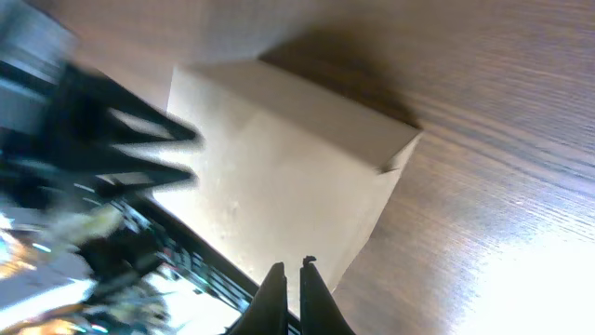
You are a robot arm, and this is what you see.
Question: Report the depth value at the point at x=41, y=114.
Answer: Looks like 16.3 cm.

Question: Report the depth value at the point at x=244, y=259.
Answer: Looks like 26.0 cm.

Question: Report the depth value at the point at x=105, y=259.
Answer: Looks like 48.4 cm.

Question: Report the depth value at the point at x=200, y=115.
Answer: Looks like 25.1 cm.

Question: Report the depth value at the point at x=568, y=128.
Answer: Looks like 20.1 cm.

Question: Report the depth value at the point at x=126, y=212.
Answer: Looks like 55.7 cm.

